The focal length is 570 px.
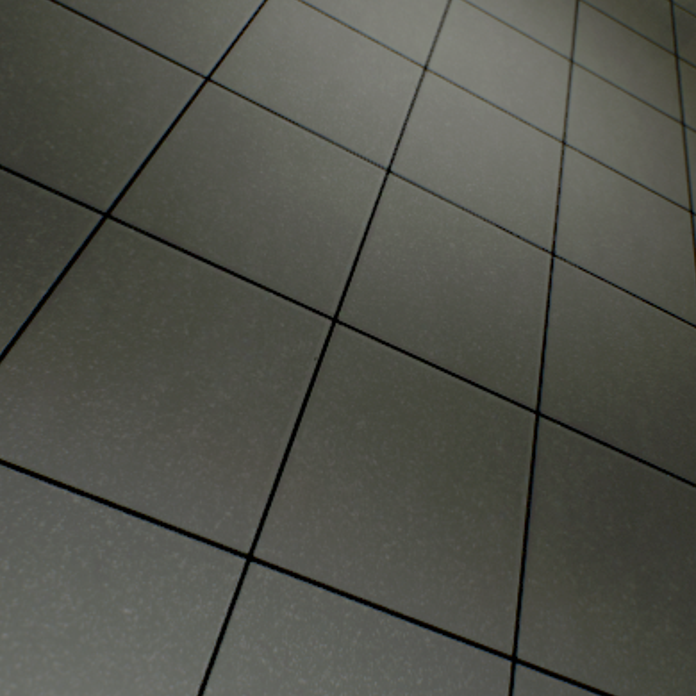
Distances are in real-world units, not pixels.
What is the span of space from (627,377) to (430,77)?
1.04 meters

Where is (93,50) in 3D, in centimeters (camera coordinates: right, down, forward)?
(-59, -69, 130)

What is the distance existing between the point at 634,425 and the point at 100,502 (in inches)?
46.2

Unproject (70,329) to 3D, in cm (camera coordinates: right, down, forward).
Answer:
(-49, -3, 99)

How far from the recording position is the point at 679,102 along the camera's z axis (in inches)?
88.8

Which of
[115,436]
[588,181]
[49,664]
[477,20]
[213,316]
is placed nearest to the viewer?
[49,664]

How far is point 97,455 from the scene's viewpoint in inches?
36.1

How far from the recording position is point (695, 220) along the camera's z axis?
1894mm

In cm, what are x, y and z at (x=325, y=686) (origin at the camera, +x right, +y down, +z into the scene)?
(-3, 52, 89)

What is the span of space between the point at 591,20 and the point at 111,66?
6.44 feet

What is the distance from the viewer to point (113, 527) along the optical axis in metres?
0.88

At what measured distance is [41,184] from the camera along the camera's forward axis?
1.10 m

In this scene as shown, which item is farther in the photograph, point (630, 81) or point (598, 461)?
point (630, 81)

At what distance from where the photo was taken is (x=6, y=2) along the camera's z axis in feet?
4.19

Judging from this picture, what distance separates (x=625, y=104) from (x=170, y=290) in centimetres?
185

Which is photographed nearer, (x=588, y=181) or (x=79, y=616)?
(x=79, y=616)

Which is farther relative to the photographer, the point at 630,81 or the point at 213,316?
the point at 630,81

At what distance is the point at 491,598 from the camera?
105cm

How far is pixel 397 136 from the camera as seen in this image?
5.08 ft

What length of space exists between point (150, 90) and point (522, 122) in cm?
112

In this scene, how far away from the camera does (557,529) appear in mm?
1164

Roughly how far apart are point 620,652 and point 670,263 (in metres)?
1.14

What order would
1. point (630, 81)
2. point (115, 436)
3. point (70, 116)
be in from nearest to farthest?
point (115, 436) → point (70, 116) → point (630, 81)
